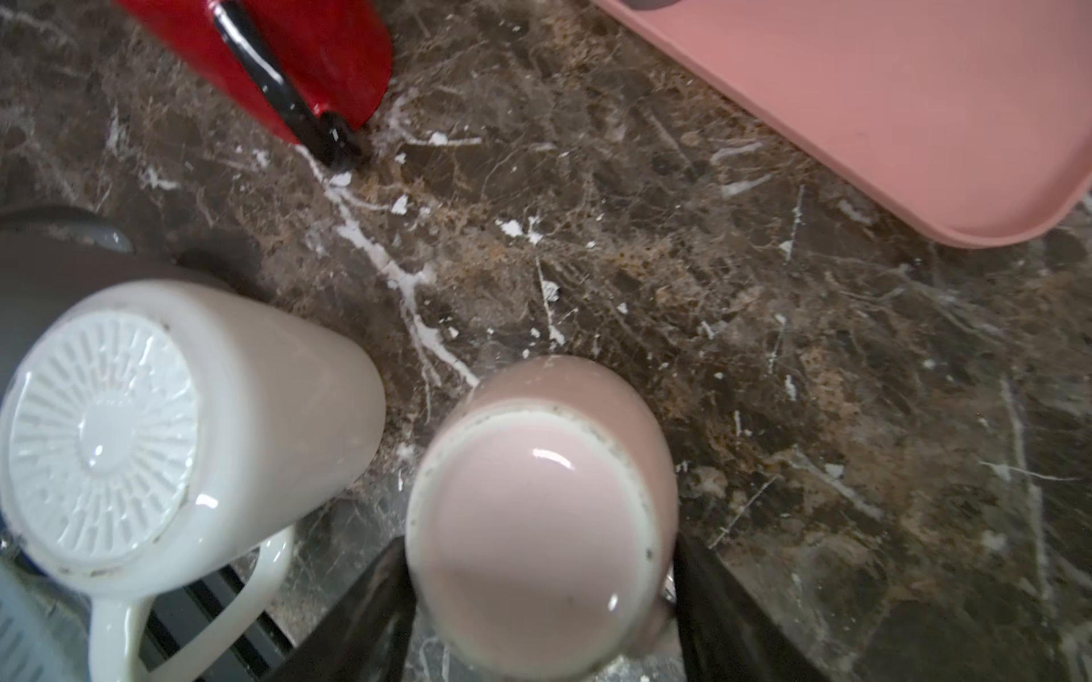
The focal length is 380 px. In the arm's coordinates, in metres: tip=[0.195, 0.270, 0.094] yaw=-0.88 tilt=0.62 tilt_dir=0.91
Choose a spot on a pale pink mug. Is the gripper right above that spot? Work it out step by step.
Pale pink mug: pixel (541, 519)
Spot straight below the gripper: (541, 555)
Error right in the image: about 0.003 m
Error up in the image: about 0.013 m
Image right, in the arm's axes = (cos(yaw), sin(yaw)) = (cos(-0.88), sin(-0.88)) = (0.637, -0.771)
Image up, in the arm's axes = (-sin(yaw), cos(yaw)) = (0.771, 0.637)
Move = error right * image right + error up * image up = 0.003 * (0.637, -0.771) + 0.013 * (0.771, 0.637) = (0.012, 0.006) m
Goal = tip + move = (0.195, 0.270) + (0.012, 0.006) = (0.207, 0.276) m
Length of the move = sqrt(0.012^2 + 0.006^2) = 0.013 m
Lined up (within 0.02 m)? 0.013 < 0.02, so yes
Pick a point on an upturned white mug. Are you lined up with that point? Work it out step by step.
Upturned white mug: pixel (177, 425)
Spot straight below the gripper: (541, 555)
Error right in the image: about -0.104 m
Error up in the image: about 0.029 m
Image right, in the arm's axes = (cos(yaw), sin(yaw)) = (cos(-0.88), sin(-0.88)) = (0.637, -0.771)
Image up, in the arm's axes = (-sin(yaw), cos(yaw)) = (0.771, 0.637)
Move = error right * image right + error up * image up = -0.104 * (0.637, -0.771) + 0.029 * (0.771, 0.637) = (-0.044, 0.099) m
Goal = tip + move = (0.195, 0.270) + (-0.044, 0.099) = (0.151, 0.369) m
Length of the move = sqrt((-0.044)^2 + 0.099^2) = 0.108 m
Lined up (within 0.02 m)? 0.108 >= 0.02, so no
